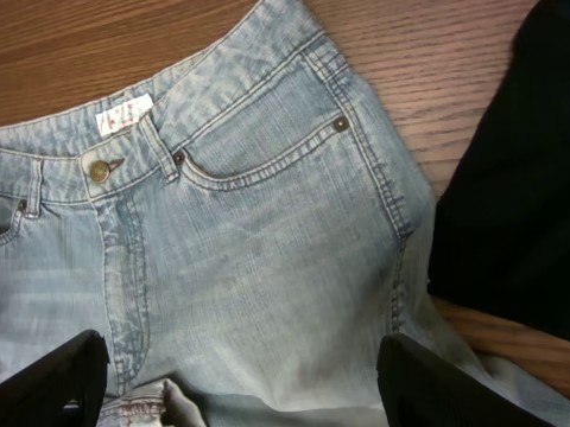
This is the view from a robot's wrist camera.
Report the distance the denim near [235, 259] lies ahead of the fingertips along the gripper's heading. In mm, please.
154
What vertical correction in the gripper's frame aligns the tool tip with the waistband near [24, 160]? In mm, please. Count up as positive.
-26
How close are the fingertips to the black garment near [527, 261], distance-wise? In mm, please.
190
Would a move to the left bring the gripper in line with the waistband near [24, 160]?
Yes
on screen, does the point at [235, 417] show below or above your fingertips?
Below
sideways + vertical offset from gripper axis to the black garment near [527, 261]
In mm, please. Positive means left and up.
[-154, -38]
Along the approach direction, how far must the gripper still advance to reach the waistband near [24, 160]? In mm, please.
248
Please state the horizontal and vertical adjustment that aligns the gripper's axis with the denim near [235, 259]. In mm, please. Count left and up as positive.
[5, -67]
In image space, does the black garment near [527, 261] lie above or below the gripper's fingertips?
Above
